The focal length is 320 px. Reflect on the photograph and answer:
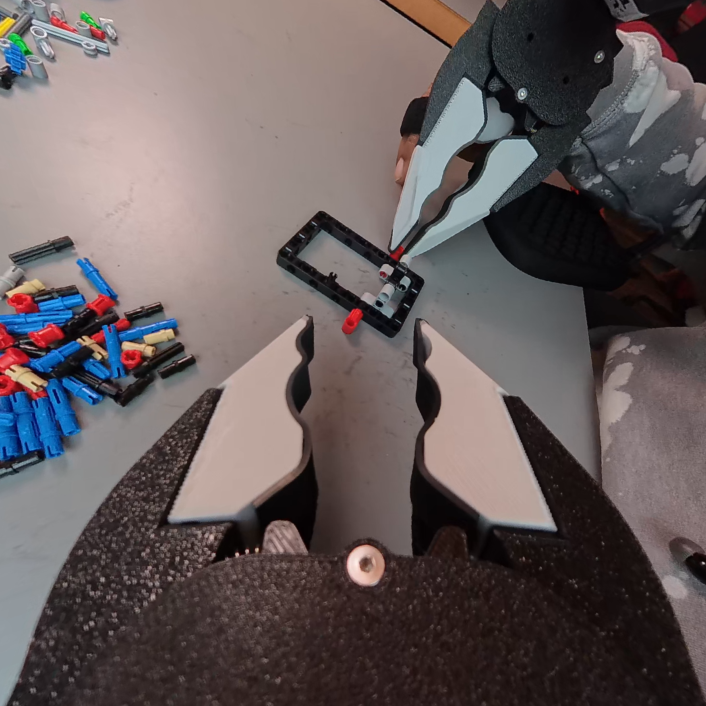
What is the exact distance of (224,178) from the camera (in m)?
0.219

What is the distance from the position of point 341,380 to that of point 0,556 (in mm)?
141

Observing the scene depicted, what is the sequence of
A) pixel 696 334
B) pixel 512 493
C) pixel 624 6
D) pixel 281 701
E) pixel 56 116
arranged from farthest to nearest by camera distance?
pixel 696 334, pixel 56 116, pixel 624 6, pixel 512 493, pixel 281 701

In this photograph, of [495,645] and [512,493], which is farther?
[512,493]

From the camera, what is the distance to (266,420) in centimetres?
8.5

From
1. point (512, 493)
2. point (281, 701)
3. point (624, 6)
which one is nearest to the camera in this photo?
point (281, 701)

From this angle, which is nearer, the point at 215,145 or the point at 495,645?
the point at 495,645

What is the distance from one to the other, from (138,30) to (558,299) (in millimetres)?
403

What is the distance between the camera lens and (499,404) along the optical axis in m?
0.088

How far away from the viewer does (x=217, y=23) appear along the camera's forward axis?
296mm

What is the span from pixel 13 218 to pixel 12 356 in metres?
0.081

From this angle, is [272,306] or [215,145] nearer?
[272,306]

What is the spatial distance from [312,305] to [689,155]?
0.364m

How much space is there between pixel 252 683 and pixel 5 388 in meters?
0.147

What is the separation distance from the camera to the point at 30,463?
12.1 cm

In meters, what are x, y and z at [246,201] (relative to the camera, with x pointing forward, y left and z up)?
(0.217, 0.069, 0.099)

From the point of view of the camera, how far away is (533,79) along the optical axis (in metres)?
0.180

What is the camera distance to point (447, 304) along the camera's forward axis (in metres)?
0.238

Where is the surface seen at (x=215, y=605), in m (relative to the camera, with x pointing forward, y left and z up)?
(0.048, 0.020, -0.037)

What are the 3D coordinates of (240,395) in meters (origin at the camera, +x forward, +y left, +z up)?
(0.093, 0.032, -0.012)

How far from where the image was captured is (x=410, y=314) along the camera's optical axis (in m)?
0.221

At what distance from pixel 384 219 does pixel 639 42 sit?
23.7 cm

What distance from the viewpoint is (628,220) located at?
1.137 ft
